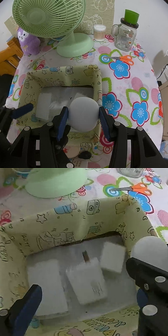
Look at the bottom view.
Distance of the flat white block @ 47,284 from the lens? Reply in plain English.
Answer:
Judging by eye, the flat white block @ 47,284 is 171 mm from the camera.
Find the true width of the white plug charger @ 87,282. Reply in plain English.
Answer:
Measured across, the white plug charger @ 87,282 comes to 48 mm.
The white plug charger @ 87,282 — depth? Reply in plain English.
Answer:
The camera's distance to the white plug charger @ 87,282 comes out to 182 mm.
